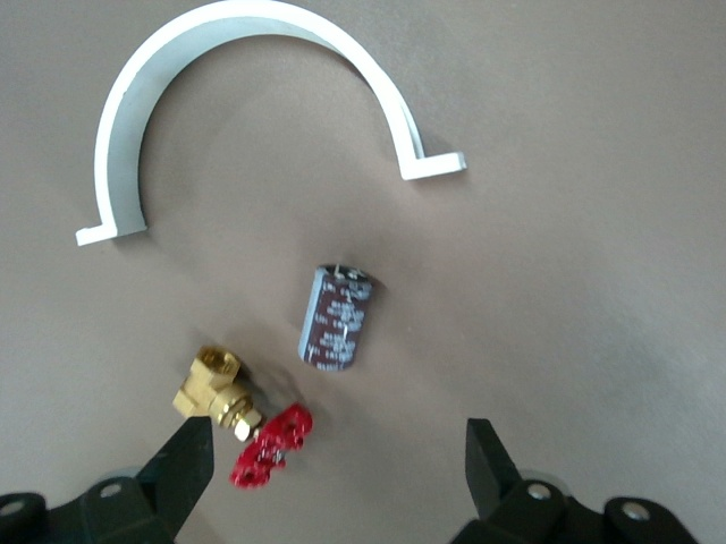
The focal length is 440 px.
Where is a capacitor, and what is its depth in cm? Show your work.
Location: (338, 317)
Edge pixels: (306, 311), (362, 325)
Apparent span = √((362 - 306)² + (325 - 311)²) = 58 px
Actual span ≈ 2.8 cm
Depth = focal length · actual span / apparent span = 440 · 2.8 / 58 = 21.2 cm
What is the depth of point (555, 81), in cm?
19.4
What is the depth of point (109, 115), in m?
0.208
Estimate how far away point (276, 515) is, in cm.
27.3
